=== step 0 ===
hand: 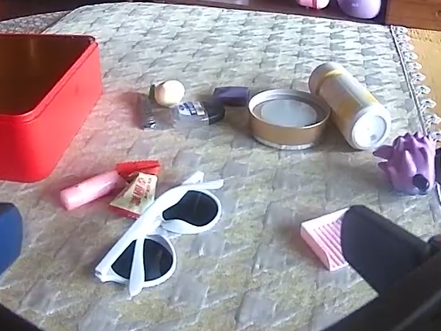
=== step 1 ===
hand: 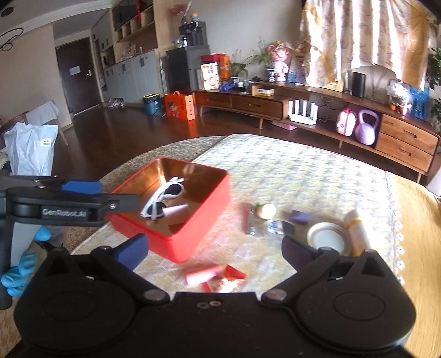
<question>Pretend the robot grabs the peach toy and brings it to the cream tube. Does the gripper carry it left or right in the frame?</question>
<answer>Right.</answer>
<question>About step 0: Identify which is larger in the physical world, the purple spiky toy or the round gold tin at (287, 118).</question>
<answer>The round gold tin.</answer>
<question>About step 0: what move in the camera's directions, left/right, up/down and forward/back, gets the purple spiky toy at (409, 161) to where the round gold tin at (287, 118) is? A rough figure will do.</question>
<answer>Left by 0.08m, then up by 0.03m, then forward by 0.10m.</answer>
